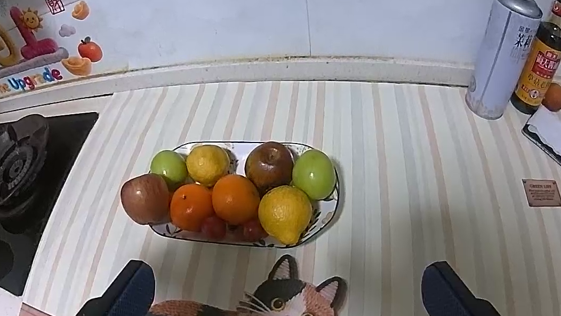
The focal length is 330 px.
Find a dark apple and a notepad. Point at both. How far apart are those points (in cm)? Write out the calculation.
Dark apple: pixel (270, 165), depth ≈ 40.7 cm
Notepad: pixel (559, 139), depth ≈ 43.3 cm
Offset in the image plane ≈ 50.5 cm
Depth offset = 43.3 - 40.7 = 2.6 cm
Distance = sqrt(offset in the image plane^2 + depth offset^2) = sqrt(50.5^2 + 2.6^2) = 50.6 cm
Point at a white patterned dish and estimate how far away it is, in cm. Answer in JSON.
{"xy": [332, 210], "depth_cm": 40.0}
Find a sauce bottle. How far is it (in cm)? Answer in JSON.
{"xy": [543, 57], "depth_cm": 39.4}
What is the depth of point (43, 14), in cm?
47.5
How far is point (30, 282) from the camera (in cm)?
39.7
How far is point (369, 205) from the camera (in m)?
0.427
